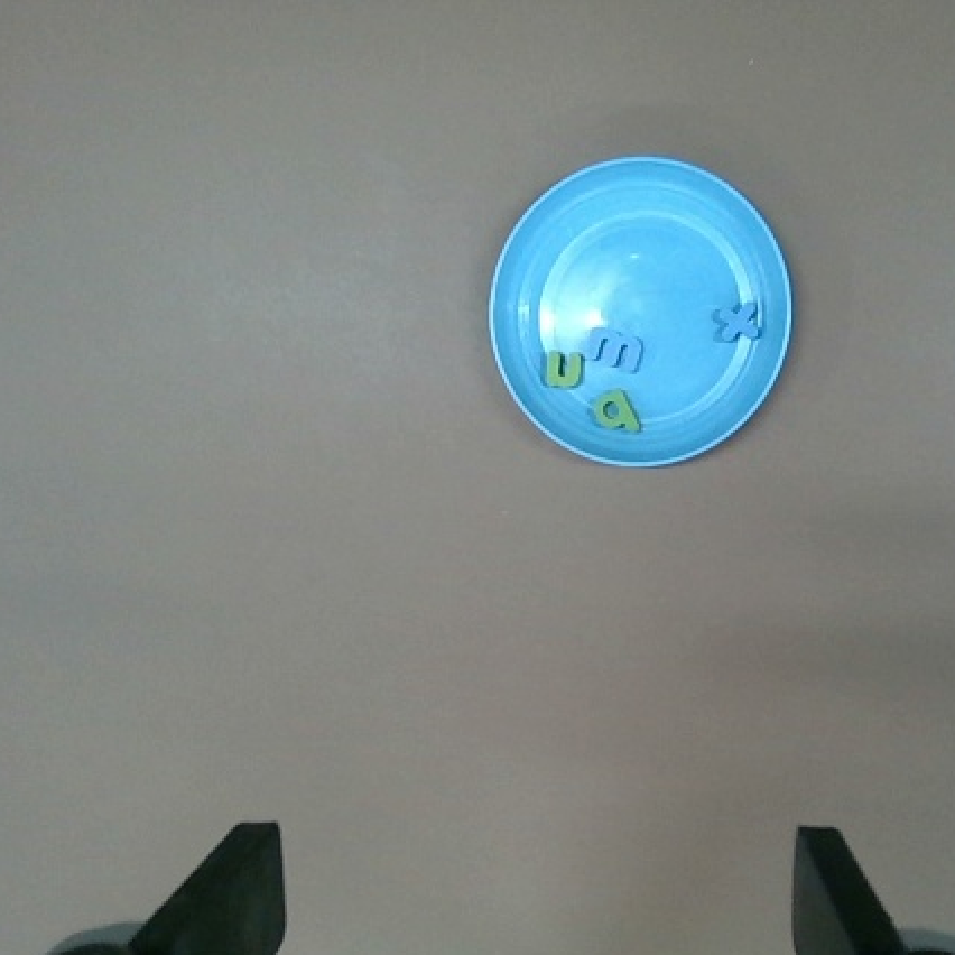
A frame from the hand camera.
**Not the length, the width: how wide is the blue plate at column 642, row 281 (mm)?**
197 millimetres.

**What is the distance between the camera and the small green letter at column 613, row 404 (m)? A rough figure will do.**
0.60 metres.

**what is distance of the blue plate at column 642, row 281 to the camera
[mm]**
587 millimetres.

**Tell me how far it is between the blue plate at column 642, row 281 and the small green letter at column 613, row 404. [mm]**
85 millimetres.

